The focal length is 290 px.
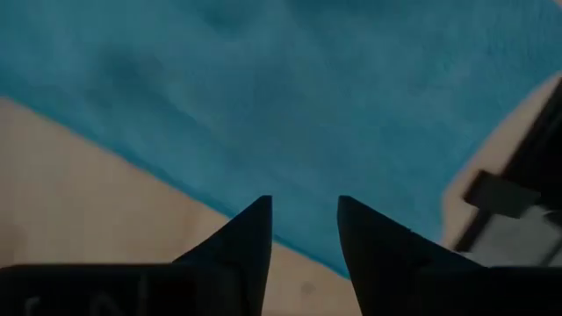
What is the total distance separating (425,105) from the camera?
167mm

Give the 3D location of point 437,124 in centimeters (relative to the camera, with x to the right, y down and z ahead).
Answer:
(9.5, -2.3, 17.4)

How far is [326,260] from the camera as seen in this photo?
0.671ft

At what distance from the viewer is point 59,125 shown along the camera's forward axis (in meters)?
0.135

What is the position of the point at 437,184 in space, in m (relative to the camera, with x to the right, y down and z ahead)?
(0.107, 0.017, 0.195)

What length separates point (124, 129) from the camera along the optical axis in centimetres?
14.0

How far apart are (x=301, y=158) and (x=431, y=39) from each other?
0.095m

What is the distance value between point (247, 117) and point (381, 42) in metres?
0.080

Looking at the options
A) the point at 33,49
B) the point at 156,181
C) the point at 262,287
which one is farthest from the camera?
the point at 156,181

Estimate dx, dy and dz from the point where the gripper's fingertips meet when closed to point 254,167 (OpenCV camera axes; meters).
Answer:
(-0.027, -0.015, 0.053)

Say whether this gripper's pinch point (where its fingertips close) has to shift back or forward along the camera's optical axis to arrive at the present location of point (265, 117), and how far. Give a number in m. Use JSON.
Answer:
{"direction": "forward", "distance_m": 0.042}

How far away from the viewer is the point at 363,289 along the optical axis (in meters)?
0.081

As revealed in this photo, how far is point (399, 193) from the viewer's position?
19.2 cm

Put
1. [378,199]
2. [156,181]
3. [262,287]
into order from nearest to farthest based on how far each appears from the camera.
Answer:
[262,287], [156,181], [378,199]

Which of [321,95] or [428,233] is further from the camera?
[428,233]

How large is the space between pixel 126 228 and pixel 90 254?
2.8 cm

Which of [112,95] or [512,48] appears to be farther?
[512,48]

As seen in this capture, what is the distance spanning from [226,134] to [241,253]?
0.321 feet

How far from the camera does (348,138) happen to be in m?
0.166

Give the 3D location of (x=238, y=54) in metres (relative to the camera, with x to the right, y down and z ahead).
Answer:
(-0.021, -0.051, 0.136)

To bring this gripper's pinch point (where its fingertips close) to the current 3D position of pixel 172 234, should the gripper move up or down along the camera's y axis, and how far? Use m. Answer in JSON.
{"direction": "down", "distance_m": 0.026}

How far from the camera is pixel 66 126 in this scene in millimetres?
135

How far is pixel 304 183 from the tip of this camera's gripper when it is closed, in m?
0.064

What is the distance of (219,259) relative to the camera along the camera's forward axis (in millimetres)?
59

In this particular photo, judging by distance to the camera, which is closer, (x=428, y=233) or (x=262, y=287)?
(x=262, y=287)

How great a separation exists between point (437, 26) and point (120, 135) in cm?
17.3

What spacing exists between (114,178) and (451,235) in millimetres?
238
